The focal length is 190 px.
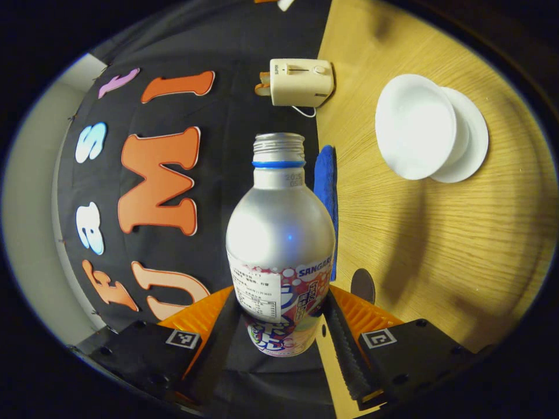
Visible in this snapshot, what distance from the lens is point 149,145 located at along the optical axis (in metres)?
0.498

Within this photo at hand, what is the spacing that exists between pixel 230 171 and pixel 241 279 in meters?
0.498

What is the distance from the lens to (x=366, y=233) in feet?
0.913

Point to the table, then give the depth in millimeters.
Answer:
[429, 244], 136 millimeters

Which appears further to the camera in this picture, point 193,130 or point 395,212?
point 193,130

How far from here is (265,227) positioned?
84 millimetres

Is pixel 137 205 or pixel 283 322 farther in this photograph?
pixel 137 205

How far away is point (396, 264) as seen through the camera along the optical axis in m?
0.190

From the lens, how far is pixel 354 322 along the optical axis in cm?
7.9

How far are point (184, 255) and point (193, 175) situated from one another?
28.9 centimetres

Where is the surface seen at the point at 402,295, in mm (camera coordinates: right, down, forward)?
(147, 114, 163)

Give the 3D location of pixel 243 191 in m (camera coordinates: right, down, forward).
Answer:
(-0.108, -0.060, 0.546)

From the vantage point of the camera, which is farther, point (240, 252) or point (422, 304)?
point (422, 304)

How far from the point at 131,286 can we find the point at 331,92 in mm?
1011

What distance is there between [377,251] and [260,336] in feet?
0.682

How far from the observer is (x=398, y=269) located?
0.602 ft

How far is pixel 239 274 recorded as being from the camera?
0.307ft

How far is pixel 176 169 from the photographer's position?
1.682 ft

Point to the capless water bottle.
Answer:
(280,244)
